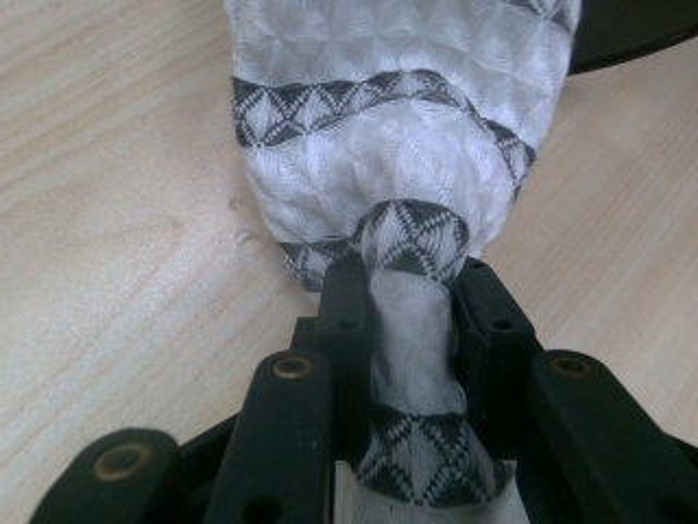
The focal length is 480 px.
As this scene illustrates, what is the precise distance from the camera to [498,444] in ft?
0.246

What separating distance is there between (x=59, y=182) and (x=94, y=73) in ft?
0.097

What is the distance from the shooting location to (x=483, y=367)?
70mm

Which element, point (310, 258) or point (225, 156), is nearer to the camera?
point (310, 258)

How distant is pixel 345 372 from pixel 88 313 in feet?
0.227

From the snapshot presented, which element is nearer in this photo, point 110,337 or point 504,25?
point 504,25

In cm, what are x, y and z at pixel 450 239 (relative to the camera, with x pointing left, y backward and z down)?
(-1.6, -7.2, -0.4)

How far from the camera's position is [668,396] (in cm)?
13.7

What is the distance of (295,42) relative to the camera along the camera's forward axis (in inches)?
3.15

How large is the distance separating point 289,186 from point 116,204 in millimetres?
54

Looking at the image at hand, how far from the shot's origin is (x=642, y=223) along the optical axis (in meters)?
0.148

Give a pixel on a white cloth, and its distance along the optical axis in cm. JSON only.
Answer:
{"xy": [398, 121], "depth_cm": 7.6}

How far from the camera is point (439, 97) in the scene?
0.262 feet

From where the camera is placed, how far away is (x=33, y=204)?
4.28 inches

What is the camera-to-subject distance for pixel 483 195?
0.081 m

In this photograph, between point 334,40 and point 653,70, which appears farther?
point 653,70

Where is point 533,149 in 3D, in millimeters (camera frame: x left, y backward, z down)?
(-36, -91, -22)

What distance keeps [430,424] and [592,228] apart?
10.0cm
